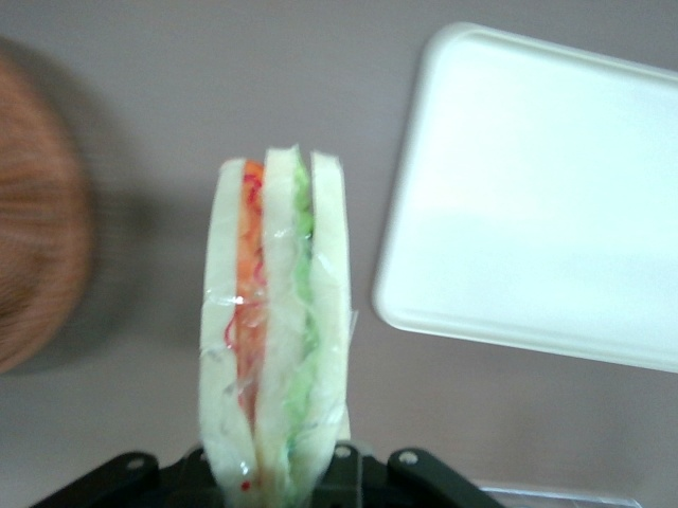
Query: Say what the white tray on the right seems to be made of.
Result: Smooth plastic
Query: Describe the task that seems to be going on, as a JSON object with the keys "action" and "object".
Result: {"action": "pick and place", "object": "wrapped sandwich"}
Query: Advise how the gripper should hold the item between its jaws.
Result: Gently, without squashing it
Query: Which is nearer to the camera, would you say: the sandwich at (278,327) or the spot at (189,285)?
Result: the sandwich at (278,327)
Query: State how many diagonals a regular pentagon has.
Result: A regular pentagon has five diagonals.
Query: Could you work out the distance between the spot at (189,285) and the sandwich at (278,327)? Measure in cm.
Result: 30cm
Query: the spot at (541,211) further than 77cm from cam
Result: nope
